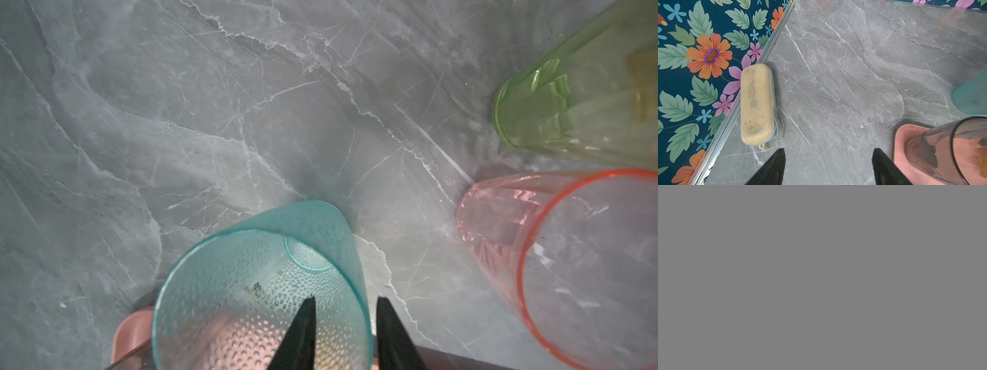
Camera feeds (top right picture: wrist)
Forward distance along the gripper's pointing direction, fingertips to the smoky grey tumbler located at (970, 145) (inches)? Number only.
2.5
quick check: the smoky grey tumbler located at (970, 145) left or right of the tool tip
right
